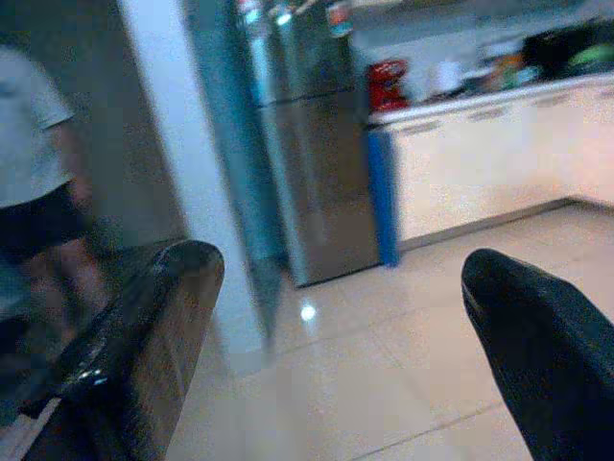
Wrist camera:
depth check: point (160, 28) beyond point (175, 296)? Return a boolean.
True

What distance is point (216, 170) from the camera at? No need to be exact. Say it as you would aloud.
One hundred nine centimetres

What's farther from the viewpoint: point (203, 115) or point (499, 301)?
Point (203, 115)

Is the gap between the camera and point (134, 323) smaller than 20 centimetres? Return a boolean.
True

